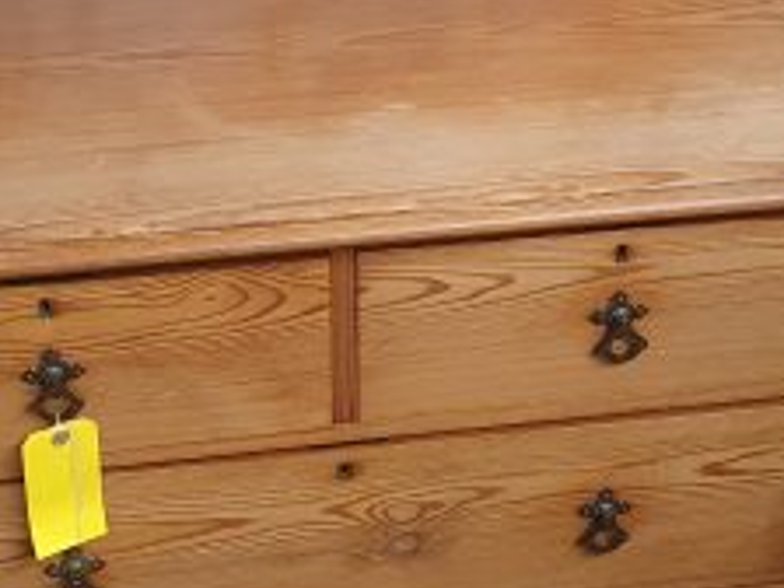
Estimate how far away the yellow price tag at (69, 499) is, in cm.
127.1
